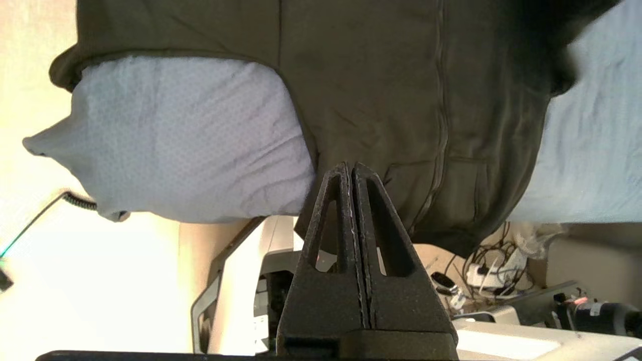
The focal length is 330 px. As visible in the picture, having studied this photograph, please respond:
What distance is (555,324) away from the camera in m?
0.562

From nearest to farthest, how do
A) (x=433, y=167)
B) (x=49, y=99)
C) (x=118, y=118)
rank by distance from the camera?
(x=118, y=118)
(x=433, y=167)
(x=49, y=99)

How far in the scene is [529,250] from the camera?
142.1 cm

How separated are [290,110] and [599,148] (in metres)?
0.694

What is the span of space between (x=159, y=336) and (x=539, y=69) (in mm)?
1149

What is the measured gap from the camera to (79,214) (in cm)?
89.9

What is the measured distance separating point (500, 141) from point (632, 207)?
54.5 cm

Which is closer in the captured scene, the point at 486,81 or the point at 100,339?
the point at 486,81

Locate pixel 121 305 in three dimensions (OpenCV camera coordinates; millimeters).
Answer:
(-563, 345, 922)

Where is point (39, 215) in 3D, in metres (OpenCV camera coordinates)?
(-0.738, 0.081, 0.855)

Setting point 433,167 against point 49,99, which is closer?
point 433,167

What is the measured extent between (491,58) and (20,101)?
1.095m

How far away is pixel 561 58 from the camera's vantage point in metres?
0.583

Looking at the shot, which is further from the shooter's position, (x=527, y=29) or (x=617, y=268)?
(x=617, y=268)

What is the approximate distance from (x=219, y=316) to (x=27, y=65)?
80.7 centimetres

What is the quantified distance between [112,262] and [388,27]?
940 millimetres

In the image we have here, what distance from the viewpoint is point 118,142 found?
1.273 feet

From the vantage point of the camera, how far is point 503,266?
4.605 feet

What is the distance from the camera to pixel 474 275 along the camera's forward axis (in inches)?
54.06

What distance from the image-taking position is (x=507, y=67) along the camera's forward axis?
0.573 metres

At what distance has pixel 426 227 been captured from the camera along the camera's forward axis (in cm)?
61.8

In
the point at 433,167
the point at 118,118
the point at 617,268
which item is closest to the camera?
the point at 118,118

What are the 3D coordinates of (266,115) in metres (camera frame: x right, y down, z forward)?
(-0.069, -0.091, 0.428)
